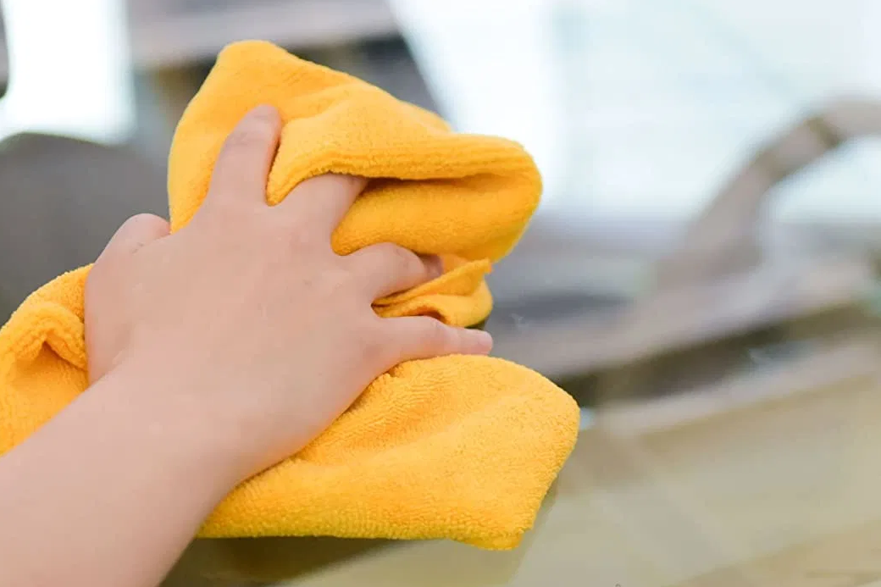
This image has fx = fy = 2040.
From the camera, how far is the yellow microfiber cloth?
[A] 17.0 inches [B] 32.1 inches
B
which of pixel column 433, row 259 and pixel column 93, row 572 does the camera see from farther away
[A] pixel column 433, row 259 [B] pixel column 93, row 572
A
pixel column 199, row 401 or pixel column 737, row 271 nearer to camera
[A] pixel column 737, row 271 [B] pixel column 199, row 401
B
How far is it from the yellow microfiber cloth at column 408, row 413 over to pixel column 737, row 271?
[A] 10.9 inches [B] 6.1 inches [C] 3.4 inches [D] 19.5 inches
A
